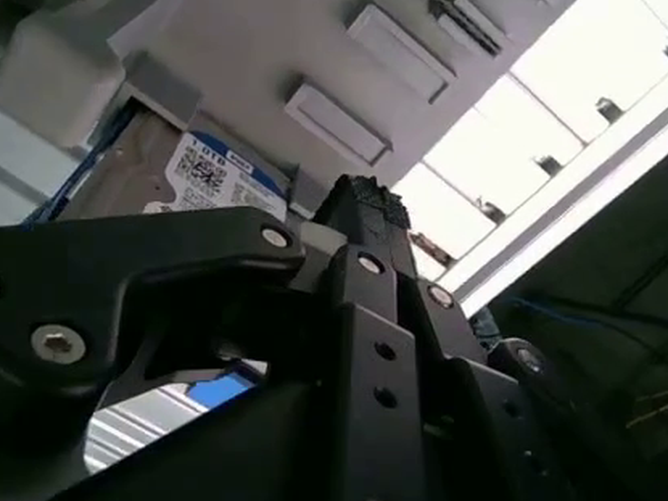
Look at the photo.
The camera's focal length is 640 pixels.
**Going by depth from the camera, is the surface at (557,385) the nearer one relative to the holder at (277,0)? (Y/N)**
Y

**How far does the camera sit from the surface at (601,440)? In cm, please. No need to be exact. Use a full sentence.**
The surface at (601,440) is at a depth of 10 cm.

**Please verify whether the lens is less than 200 cm from the surface at (663,289). (Y/N)**
Y

